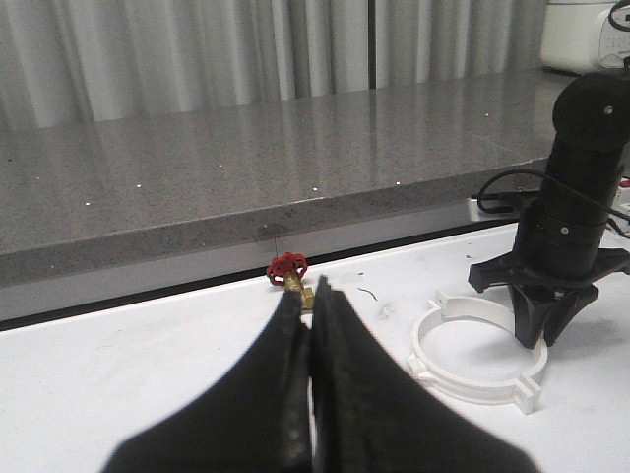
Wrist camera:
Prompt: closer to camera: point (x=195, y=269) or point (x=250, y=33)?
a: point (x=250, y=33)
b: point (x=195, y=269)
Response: b: point (x=195, y=269)

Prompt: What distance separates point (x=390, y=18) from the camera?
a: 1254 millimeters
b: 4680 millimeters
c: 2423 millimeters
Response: a: 1254 millimeters

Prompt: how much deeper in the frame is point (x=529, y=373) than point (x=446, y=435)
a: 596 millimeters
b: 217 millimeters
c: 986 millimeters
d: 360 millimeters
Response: d: 360 millimeters

